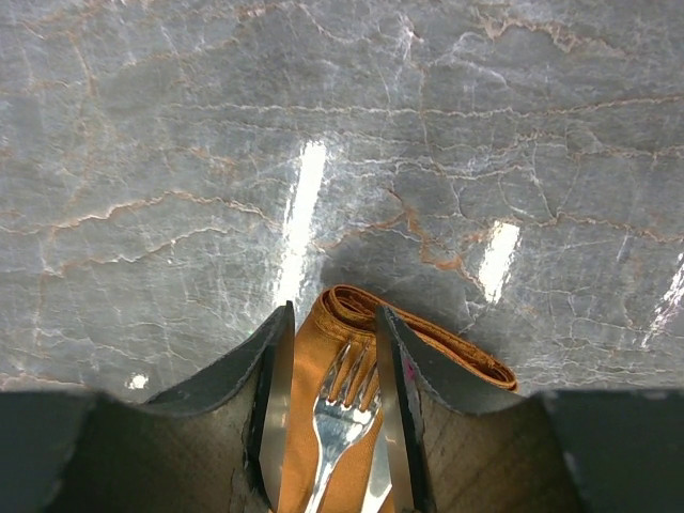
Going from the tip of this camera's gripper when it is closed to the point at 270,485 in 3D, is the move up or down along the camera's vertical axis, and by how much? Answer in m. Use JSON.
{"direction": "down", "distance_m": 0.031}

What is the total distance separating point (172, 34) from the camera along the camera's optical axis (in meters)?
0.159

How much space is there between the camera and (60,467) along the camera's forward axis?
31 mm

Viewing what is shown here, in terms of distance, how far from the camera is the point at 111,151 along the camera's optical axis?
176 millimetres

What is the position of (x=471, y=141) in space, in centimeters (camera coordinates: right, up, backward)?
(4.7, 4.2, -14.9)

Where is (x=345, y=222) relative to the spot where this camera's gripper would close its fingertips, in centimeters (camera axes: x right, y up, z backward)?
(0.4, 3.4, -1.6)

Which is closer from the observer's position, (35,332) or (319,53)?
(319,53)

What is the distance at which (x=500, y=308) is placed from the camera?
16.3 centimetres

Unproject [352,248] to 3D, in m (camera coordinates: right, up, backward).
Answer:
(0.005, 0.004, -0.168)

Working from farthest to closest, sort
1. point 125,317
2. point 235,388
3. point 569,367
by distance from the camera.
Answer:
point 125,317
point 569,367
point 235,388

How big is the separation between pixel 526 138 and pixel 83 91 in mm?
175

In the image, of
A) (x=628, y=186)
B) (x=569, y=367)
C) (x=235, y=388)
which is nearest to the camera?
(x=235, y=388)

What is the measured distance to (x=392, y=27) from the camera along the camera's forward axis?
0.473ft

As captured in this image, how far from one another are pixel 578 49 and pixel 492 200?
0.181 ft

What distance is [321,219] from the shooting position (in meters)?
0.167

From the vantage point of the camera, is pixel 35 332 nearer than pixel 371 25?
No

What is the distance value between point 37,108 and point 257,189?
0.339 ft

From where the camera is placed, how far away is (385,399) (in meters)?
0.118

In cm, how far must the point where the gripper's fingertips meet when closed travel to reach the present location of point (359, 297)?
1.8

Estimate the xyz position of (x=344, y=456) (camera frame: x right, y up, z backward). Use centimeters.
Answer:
(0.2, -8.4, -17.5)

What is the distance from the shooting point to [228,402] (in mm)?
69

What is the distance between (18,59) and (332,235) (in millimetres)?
151

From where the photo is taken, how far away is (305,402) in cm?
16.9

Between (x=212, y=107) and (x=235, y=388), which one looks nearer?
(x=235, y=388)

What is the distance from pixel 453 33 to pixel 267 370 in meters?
0.125

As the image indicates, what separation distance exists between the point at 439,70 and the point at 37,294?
0.689 feet

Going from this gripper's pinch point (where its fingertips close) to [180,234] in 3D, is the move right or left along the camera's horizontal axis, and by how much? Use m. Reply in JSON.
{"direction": "left", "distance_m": 0.067}
